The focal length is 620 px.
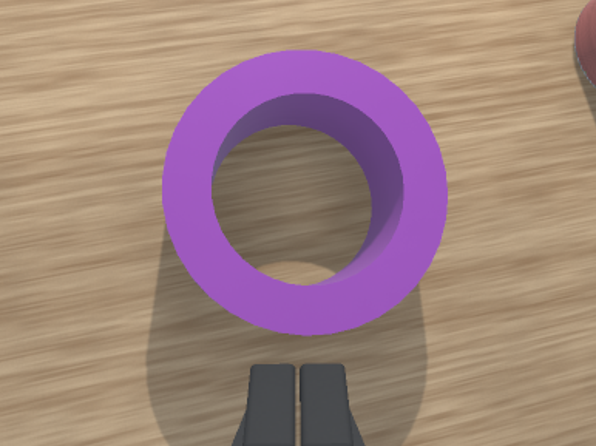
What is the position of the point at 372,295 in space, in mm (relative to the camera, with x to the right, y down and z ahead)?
(29, 28, 238)

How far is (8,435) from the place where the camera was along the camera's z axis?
0.26 meters

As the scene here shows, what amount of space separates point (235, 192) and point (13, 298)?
105 millimetres

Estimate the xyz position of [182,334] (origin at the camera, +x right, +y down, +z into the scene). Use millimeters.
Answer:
(-50, 48, 272)

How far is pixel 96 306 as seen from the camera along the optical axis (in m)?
0.27

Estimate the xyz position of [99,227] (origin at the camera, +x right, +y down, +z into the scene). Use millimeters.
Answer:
(-87, 2, 272)

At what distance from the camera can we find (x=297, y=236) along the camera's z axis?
28.4 centimetres

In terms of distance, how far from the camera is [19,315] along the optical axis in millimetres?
263

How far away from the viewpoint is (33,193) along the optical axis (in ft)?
0.88

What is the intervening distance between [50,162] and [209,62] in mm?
85

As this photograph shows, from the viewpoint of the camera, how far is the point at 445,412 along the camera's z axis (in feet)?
0.94

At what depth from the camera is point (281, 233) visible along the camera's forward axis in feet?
0.93

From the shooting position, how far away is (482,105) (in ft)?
1.00

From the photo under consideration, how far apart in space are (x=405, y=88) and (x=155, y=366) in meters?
0.17

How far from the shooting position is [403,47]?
0.30m
